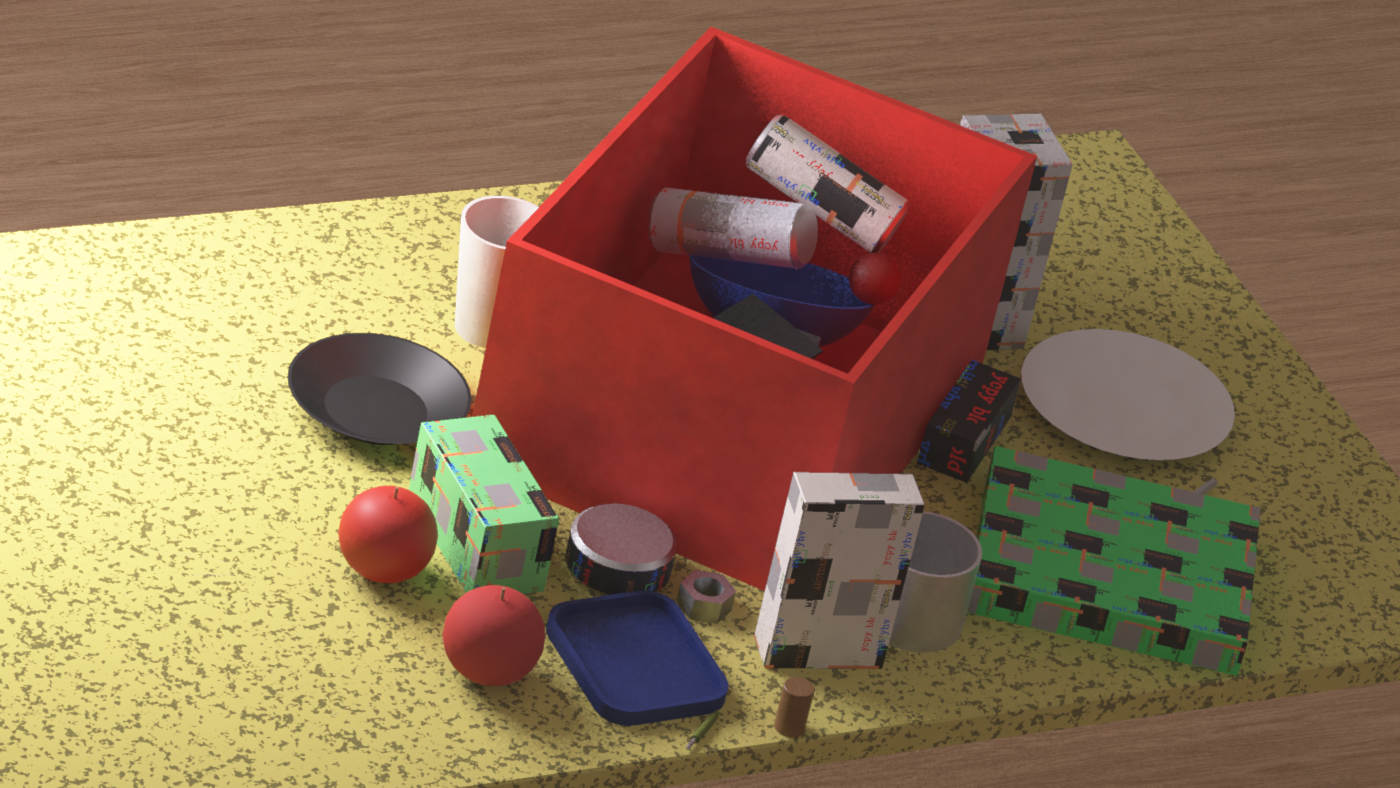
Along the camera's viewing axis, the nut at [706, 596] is 4.37 metres out.
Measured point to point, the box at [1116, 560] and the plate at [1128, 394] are 0.28 metres apart.
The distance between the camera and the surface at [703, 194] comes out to 4.60 metres.
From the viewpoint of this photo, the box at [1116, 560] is 4.49 metres away.
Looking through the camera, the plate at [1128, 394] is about 4.73 metres away.
